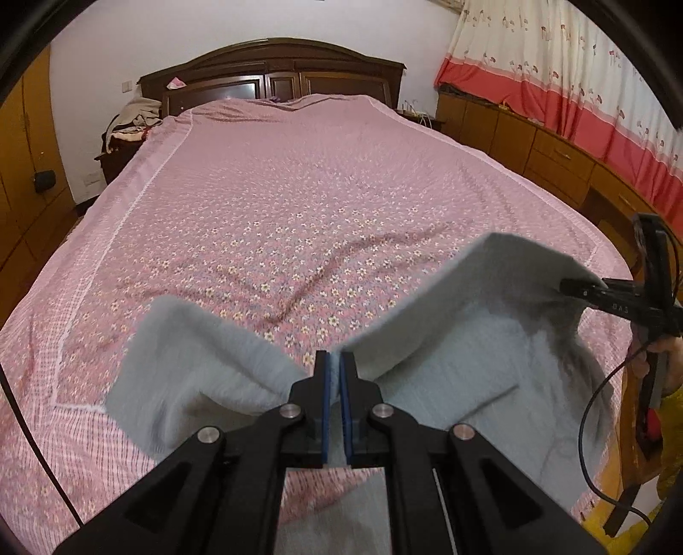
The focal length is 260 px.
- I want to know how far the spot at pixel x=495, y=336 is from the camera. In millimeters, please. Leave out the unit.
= 198
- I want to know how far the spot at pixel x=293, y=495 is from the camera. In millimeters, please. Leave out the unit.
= 145
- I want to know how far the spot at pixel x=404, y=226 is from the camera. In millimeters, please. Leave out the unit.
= 382
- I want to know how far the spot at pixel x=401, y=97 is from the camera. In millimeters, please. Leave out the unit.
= 1796
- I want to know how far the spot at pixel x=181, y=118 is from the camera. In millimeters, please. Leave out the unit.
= 1114
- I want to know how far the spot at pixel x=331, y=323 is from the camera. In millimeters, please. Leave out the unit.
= 256
